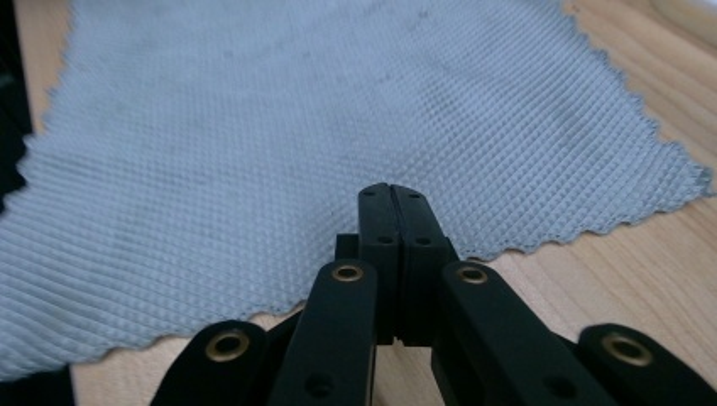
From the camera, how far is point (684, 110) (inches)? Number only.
5.7
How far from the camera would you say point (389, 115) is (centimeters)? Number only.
15.0
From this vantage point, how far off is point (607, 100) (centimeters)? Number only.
14.9
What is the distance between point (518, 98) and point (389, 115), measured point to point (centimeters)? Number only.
5.3
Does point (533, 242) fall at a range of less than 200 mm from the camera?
yes
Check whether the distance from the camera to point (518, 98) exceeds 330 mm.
no
